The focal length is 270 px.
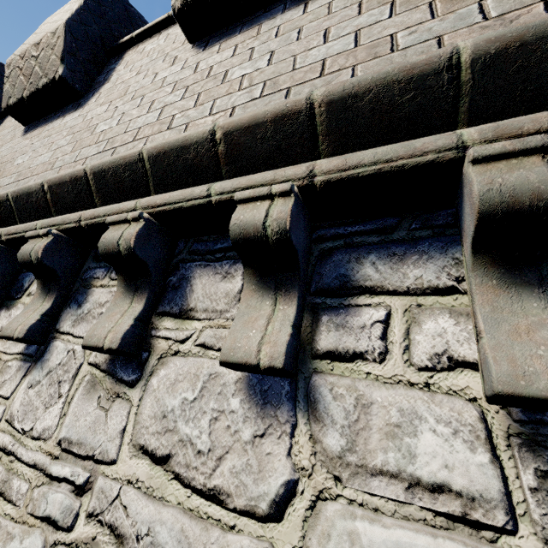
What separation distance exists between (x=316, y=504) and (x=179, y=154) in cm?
192

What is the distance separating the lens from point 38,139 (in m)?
3.25

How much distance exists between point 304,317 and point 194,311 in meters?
0.68

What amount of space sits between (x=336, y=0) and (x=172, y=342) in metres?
2.46

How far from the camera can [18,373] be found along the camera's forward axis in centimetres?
203

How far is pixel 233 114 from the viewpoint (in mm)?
1713

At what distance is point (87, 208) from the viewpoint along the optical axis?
2.22 meters

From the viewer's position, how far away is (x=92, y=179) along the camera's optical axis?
2109 mm

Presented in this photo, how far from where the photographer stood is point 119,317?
66.2 inches

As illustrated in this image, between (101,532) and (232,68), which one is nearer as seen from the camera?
(101,532)

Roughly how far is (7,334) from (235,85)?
244cm

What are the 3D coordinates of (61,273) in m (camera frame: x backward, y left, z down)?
(-2.17, 1.69, 0.00)

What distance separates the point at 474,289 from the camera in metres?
1.02

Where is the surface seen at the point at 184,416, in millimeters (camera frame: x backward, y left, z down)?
(-1351, 441, 703)

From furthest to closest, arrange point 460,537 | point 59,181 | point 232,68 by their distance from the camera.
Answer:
point 59,181
point 232,68
point 460,537

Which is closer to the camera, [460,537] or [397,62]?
[460,537]

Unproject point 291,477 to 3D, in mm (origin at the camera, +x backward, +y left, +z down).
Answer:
(-1060, -68, 786)

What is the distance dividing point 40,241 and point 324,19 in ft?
8.51

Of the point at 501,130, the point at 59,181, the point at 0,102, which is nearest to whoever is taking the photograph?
the point at 501,130

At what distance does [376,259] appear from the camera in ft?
4.32

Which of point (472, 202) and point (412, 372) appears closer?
point (472, 202)

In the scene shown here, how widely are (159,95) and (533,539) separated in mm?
3253

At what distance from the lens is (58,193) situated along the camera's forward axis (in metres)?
2.32
